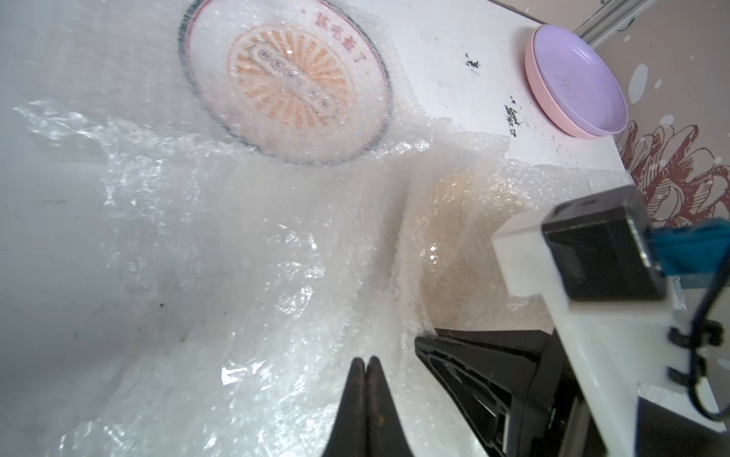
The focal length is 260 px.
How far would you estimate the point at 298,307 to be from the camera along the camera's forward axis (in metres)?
0.187

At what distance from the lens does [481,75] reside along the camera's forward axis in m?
0.365

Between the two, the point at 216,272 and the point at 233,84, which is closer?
the point at 216,272

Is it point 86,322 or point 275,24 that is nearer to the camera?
point 86,322

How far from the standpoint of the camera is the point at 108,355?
0.468 ft

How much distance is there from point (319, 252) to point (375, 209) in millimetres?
64

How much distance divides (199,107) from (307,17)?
0.136 m

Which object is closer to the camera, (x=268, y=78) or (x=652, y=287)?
(x=652, y=287)

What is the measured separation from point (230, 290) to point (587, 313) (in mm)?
189

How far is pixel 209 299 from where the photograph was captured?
167 mm

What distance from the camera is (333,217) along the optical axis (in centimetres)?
21.6

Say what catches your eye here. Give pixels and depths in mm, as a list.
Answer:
- pink plate [581, 133]: 392 mm

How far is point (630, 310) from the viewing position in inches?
3.24

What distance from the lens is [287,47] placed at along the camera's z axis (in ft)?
0.772

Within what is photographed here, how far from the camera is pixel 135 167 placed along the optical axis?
0.558 feet

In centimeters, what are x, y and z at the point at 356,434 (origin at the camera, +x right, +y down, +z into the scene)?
(-0.2, 4.8, 6.2)

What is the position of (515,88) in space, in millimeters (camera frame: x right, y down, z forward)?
(232, -192, 390)
